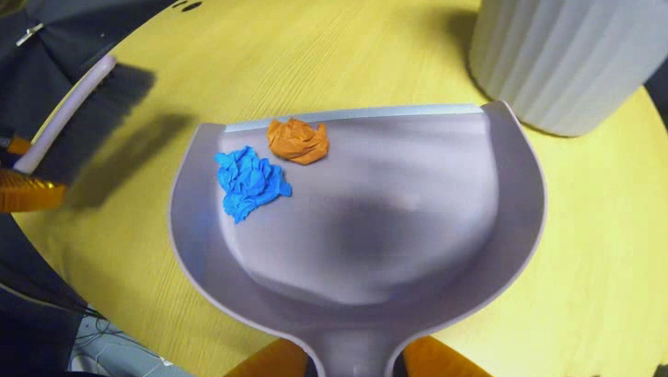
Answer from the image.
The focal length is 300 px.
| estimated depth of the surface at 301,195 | 0.178 m |
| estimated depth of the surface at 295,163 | 0.186 m |
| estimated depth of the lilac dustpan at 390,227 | 0.162 m |
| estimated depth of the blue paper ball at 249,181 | 0.181 m |
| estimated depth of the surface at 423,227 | 0.158 m |
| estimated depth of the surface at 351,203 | 0.171 m |
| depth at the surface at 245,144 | 0.196 m |
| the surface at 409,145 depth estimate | 0.176 m |
